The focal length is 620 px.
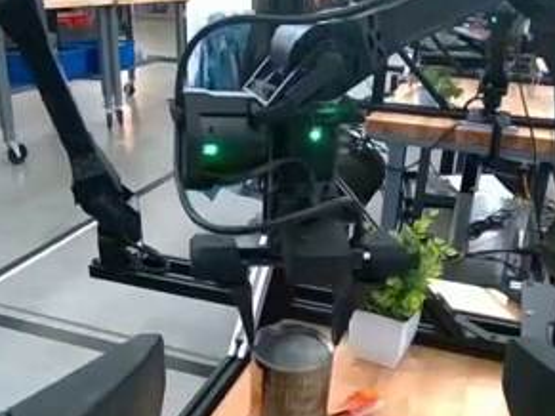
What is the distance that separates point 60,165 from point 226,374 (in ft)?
11.819

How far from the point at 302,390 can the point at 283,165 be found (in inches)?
7.68

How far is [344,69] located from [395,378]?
35.6 centimetres

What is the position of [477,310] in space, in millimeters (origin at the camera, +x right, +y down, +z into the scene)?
(264, 135, 804)

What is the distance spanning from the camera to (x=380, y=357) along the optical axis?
68.5cm

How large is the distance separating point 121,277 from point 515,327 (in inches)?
20.57

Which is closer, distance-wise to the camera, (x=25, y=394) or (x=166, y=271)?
(x=166, y=271)

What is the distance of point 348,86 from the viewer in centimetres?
48.1

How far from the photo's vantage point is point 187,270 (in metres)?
0.870

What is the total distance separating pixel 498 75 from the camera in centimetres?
195.1

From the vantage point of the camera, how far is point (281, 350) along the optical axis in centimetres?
55.3

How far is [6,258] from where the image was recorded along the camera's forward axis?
2718 mm

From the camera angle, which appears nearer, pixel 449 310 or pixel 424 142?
pixel 449 310

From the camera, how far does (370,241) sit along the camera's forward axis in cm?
54.1

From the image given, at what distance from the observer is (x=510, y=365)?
0.104 meters

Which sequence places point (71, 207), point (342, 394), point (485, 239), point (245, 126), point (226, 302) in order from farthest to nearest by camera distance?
point (71, 207) → point (485, 239) → point (226, 302) → point (342, 394) → point (245, 126)

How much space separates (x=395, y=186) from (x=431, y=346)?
1.456 metres

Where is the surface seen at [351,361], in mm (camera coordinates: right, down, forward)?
(85, 176, 695)

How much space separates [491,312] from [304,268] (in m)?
0.412

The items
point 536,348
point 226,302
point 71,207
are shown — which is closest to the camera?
point 536,348

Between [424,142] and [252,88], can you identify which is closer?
[252,88]

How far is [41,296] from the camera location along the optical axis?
239.4 cm

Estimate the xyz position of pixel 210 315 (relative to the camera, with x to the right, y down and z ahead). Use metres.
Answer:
(-0.248, 0.405, 2.286)
